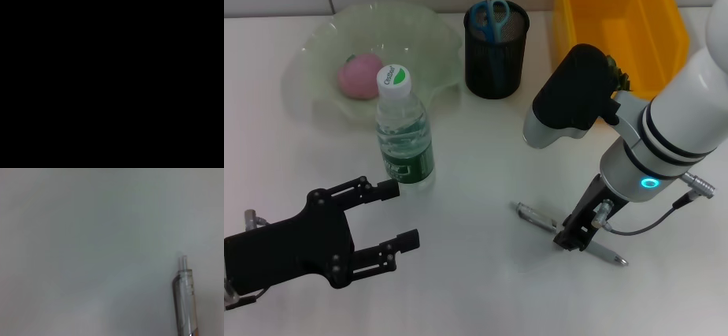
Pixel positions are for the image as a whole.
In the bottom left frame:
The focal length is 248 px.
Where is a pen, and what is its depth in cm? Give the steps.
Location: (185, 303)
Edge pixels: (173, 297), (194, 295)
Size in pixels = √((194 - 173)² + (297 - 295)²) = 21 px
Real size ≈ 1.6 cm
Depth = focal length · real size / size in pixels = 248 · 1.6 / 21 = 18.9 cm
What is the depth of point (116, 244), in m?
0.203
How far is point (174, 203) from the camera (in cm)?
20.9
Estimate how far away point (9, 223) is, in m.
0.213
